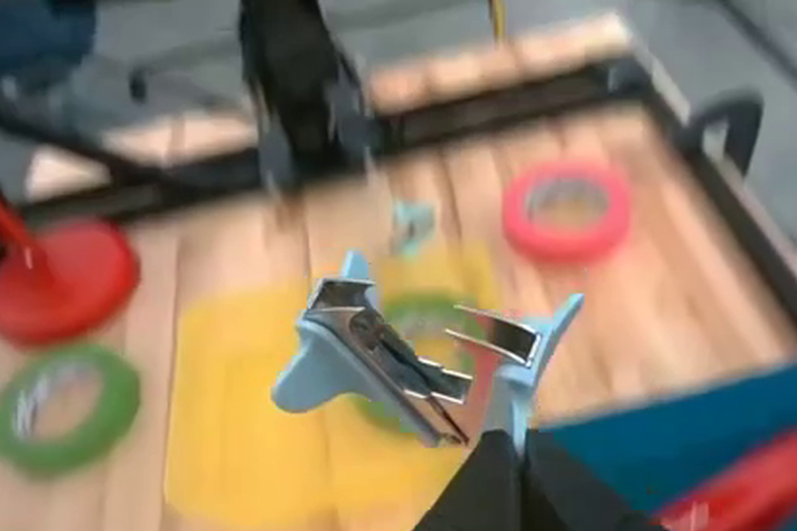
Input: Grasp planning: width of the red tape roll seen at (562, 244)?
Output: about 11.7 cm
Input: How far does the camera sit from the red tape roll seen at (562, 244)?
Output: about 56.1 cm
